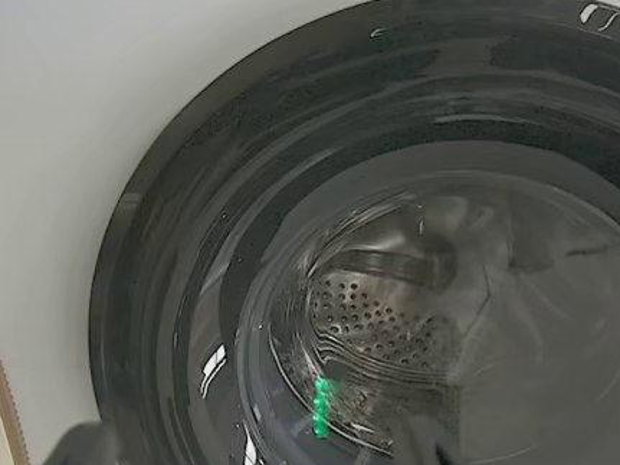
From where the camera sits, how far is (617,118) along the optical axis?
381mm

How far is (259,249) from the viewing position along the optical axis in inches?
17.86

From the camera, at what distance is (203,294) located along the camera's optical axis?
1.486 feet

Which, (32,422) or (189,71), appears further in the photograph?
(32,422)

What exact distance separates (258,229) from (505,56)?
17.1cm

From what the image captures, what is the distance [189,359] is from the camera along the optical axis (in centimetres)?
46.6

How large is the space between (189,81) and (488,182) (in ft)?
0.600

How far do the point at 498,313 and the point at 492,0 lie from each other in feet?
0.718

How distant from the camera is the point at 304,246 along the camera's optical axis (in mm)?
473

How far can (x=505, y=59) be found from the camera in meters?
0.373

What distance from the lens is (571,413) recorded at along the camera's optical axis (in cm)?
50.3

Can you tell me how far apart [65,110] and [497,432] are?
0.378 metres

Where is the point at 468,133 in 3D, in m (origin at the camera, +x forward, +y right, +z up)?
(0.405, 0.087, 0.053)

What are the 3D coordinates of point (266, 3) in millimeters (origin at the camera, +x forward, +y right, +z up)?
(396, -23, 121)

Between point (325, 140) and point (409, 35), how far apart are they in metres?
0.072

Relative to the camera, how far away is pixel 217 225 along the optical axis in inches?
16.97

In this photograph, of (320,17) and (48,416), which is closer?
(320,17)

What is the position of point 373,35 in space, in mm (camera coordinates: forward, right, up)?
(375, 32, 98)

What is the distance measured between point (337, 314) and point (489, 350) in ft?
0.367

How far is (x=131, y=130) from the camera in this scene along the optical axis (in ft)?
1.420
